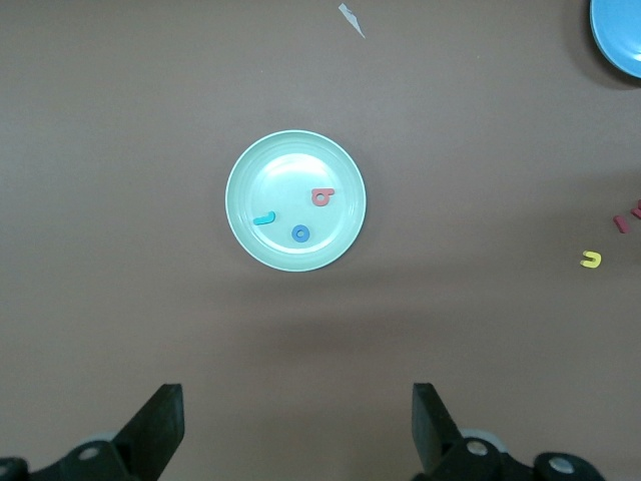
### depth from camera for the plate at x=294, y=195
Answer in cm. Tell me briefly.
Looks like 56.3 cm.

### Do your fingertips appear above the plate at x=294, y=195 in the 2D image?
No.

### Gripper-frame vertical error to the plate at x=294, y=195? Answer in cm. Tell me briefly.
About 9.8 cm up.

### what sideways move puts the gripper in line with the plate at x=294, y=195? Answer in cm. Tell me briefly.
3.2 cm to the left.

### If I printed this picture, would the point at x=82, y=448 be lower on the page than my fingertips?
Yes.

